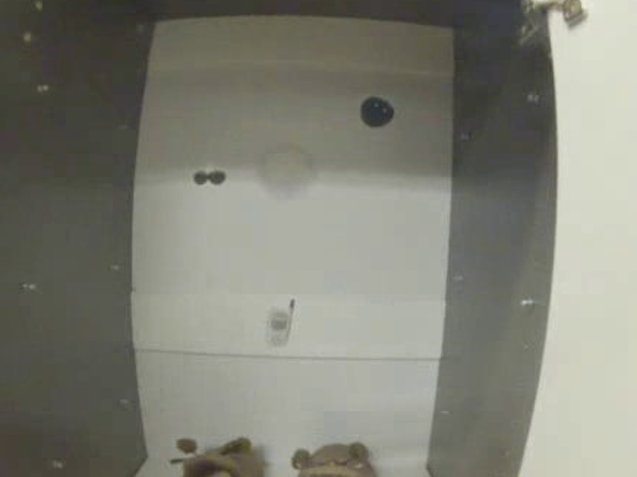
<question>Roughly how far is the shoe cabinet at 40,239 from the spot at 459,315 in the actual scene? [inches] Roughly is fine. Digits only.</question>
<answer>15</answer>
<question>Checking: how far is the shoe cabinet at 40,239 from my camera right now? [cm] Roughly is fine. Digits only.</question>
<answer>32</answer>
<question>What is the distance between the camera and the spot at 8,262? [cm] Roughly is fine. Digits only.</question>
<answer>28</answer>
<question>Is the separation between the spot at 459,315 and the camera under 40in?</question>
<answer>yes</answer>
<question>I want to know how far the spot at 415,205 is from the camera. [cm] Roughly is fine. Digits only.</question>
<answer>51</answer>
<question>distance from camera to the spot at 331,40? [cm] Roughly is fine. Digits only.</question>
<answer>52</answer>
